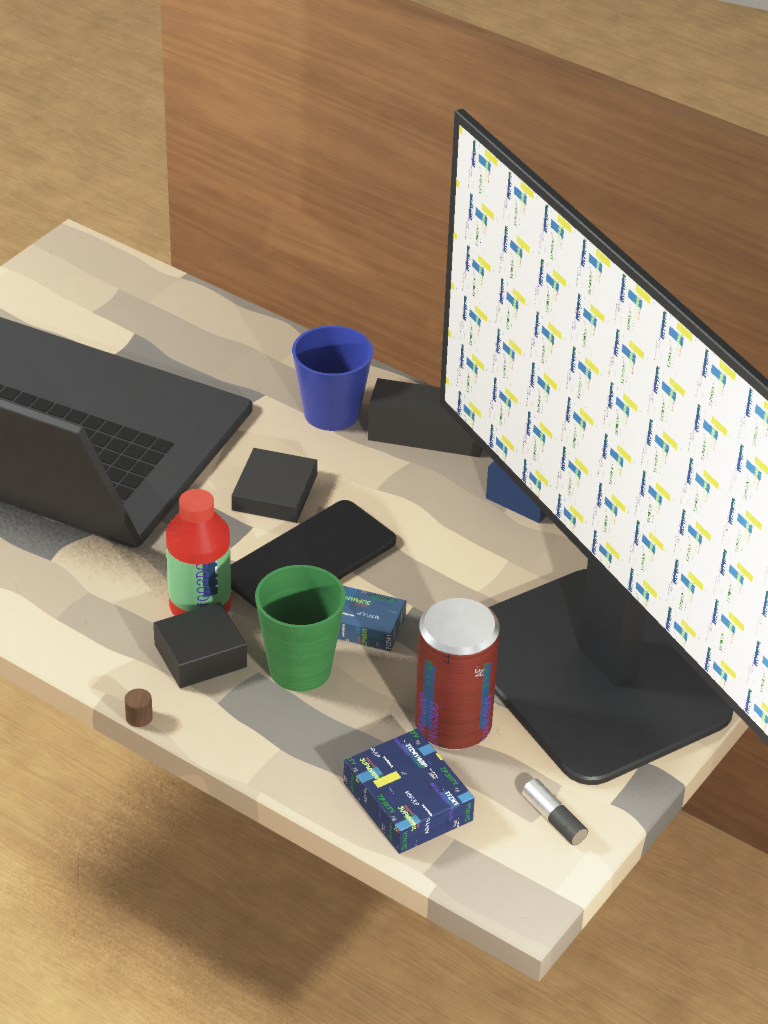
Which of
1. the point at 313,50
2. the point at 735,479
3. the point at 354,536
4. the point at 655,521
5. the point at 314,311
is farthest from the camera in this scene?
the point at 314,311

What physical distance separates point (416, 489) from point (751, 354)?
368 mm

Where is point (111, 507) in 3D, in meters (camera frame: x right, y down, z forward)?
(-0.242, -0.004, 2.163)

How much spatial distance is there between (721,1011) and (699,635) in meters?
0.839

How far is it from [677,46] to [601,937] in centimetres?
190.9

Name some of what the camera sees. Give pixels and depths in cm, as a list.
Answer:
- box (408,790): 198.1 cm
- cylinder (138,707): 205.0 cm

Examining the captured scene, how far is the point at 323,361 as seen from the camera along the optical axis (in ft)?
7.801

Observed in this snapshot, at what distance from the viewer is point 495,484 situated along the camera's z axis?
227.7 centimetres

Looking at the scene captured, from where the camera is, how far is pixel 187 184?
9.033ft

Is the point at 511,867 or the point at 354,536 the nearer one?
the point at 511,867

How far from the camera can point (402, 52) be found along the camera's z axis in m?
2.449

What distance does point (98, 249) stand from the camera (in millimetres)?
2577

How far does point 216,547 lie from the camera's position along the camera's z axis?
2108 millimetres

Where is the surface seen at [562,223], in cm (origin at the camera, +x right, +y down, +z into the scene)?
(13.9, -22.5, 189.7)

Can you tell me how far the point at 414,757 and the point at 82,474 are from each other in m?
0.388

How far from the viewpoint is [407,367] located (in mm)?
2703

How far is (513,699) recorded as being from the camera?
6.850 ft
